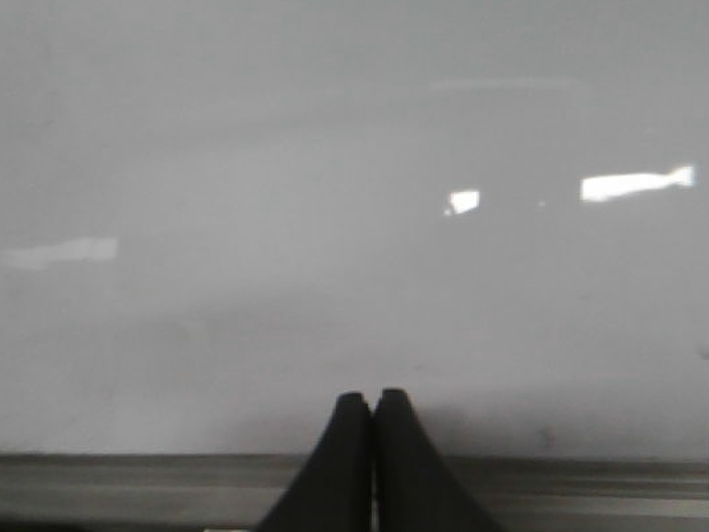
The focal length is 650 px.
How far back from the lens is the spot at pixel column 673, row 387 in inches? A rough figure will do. Roughly 6 inches
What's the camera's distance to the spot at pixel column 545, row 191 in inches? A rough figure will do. Roughly 6 inches
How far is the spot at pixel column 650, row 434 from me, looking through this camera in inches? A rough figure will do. Roughly 6 inches
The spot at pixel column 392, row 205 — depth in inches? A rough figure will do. Roughly 6 inches
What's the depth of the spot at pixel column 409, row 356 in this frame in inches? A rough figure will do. Roughly 7 inches
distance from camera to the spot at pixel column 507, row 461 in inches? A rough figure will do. Roughly 6 inches
